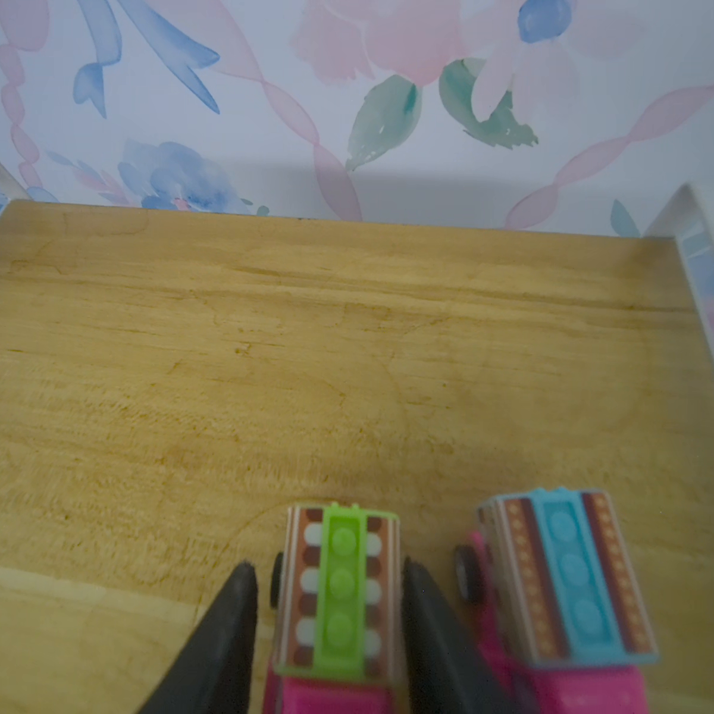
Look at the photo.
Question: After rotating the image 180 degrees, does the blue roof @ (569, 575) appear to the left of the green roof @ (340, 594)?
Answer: yes

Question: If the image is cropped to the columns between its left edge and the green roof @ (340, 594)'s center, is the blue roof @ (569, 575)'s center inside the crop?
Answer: no

